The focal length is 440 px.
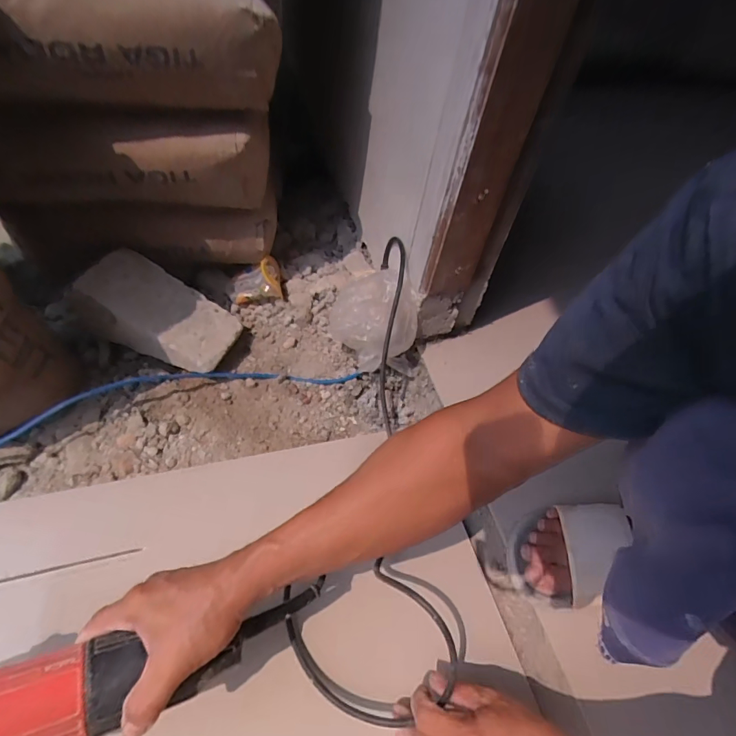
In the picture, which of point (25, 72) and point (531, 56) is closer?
point (531, 56)

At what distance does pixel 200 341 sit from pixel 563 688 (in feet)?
1.930

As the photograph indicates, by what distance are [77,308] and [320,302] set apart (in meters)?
0.341

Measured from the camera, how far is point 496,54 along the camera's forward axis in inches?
14.81

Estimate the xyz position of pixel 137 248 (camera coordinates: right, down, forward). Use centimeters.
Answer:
(-33.8, -17.5, 65.2)

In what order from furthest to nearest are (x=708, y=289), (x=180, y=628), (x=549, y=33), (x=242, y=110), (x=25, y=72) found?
(x=242, y=110), (x=25, y=72), (x=549, y=33), (x=180, y=628), (x=708, y=289)

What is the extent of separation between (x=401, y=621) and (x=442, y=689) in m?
0.083

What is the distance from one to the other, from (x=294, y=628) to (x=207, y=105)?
590 millimetres

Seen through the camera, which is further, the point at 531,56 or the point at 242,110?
the point at 242,110

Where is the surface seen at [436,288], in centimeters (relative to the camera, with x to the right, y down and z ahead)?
(9.2, -10.7, 58.8)

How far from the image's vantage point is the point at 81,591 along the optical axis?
0.436 metres

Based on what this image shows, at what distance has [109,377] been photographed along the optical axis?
63.5 centimetres

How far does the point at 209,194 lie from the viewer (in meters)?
0.593

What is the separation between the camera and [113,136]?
1.695 feet

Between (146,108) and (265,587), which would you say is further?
(146,108)

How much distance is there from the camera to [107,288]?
0.584m

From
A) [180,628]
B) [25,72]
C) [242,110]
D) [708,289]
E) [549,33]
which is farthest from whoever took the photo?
[242,110]

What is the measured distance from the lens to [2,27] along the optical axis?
421 mm

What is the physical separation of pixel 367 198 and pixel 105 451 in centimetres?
51.6

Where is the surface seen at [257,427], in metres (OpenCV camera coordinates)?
(-0.151, 0.082, 0.606)

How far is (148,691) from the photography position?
0.964 feet

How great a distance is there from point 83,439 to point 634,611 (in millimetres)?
605

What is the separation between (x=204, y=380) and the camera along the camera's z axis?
63.4 centimetres
